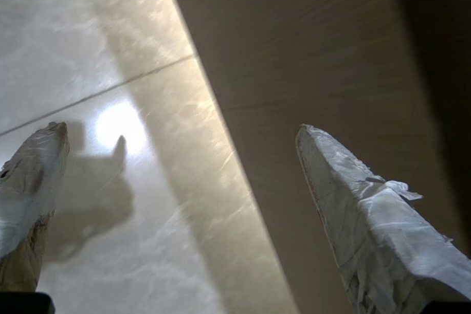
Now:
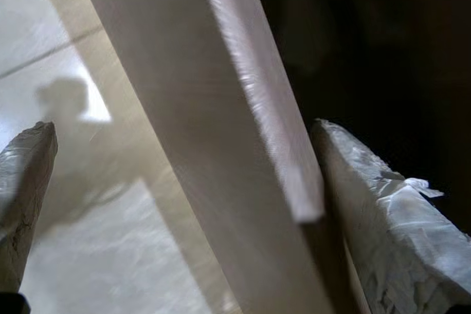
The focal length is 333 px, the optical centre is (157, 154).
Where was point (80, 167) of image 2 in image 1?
[103, 201]
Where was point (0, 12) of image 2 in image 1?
[46, 64]
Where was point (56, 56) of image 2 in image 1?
[90, 102]
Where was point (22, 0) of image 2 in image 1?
[65, 56]
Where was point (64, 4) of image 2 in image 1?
[100, 60]
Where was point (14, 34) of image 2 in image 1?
[56, 83]
